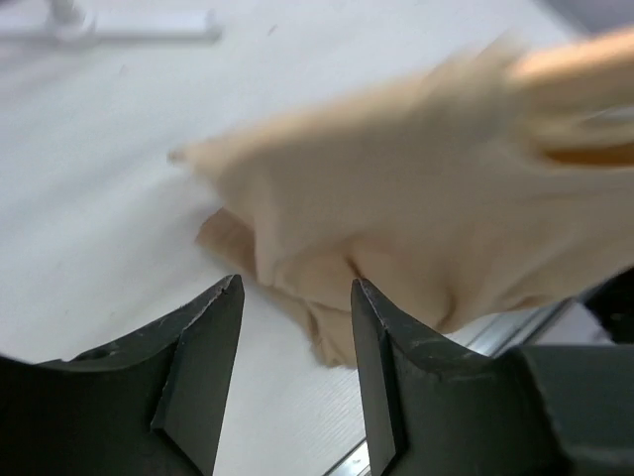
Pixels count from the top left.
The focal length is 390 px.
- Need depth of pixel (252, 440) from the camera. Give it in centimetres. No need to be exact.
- About 40cm.
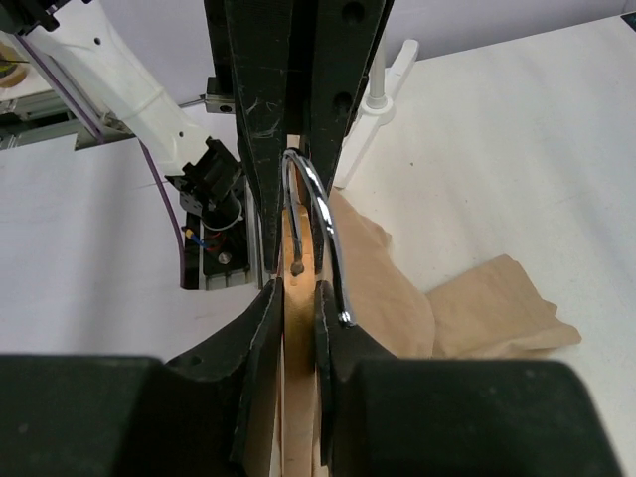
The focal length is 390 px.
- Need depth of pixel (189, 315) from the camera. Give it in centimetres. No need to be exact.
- About 55cm.
